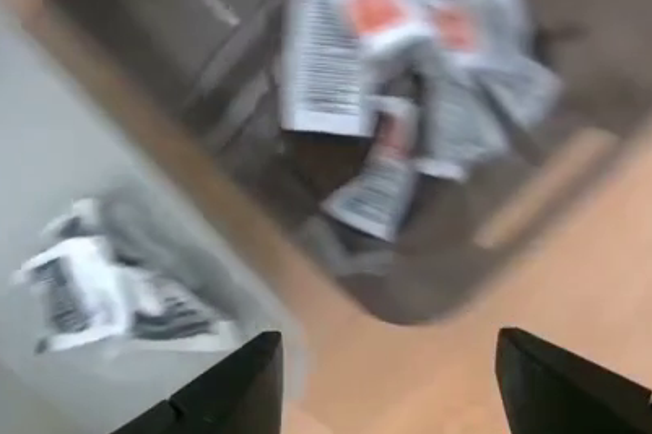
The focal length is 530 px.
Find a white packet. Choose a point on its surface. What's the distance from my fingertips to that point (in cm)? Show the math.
Where the fingertips would meet: pixel (386, 347), depth ≈ 11.0 cm
White packet: pixel (371, 200), depth ≈ 22.7 cm
Ahead = object depth − fingertip depth = 22.7 − 11.0 = 11.7 cm
Right of the fingertips ≈ 0.4 cm
Down from the fingertips ≈ -4.3 cm
Straight-line distance = √(ahead² + right² + down²) = √(11.7² + 0.4² + (-4.3)²) = 12.5 cm
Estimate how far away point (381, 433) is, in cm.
26.1
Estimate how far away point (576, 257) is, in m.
0.247
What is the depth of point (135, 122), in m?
0.220
